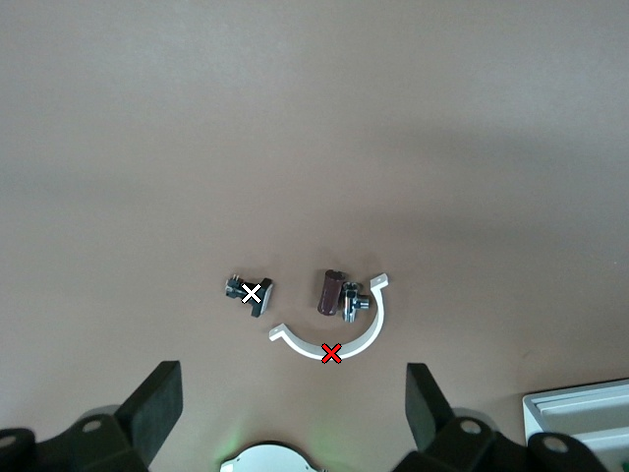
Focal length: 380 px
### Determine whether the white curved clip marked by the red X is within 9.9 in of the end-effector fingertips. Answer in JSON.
{"answer": false}

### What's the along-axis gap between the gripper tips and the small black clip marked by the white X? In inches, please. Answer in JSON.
{"answer_in": 15.1}

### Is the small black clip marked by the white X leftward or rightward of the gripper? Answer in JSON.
{"answer": "left"}

